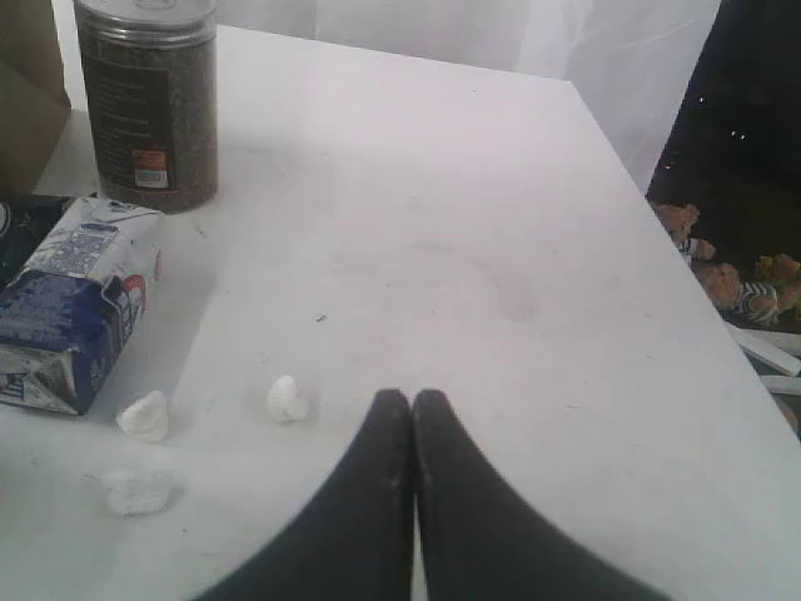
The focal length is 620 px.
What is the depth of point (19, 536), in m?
0.23
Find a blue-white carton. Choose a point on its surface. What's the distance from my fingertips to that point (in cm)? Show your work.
Where the fingertips would meet: pixel (407, 448), depth ≈ 12.0 cm
Blue-white carton: pixel (76, 301), depth ≈ 26.0 cm
Ahead = object depth - fingertip depth = 26.0 - 12.0 = 14.0 cm
Right of the fingertips ≈ -13.6 cm
Down from the fingertips ≈ -2.3 cm
Distance = √(ahead² + right² + down²) = √(14.0² + (-13.6)² + (-2.3)²) = 19.7 cm
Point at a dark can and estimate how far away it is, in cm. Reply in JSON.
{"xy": [147, 100], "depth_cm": 34.5}
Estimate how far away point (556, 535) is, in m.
0.07
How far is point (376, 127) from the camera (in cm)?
54.2
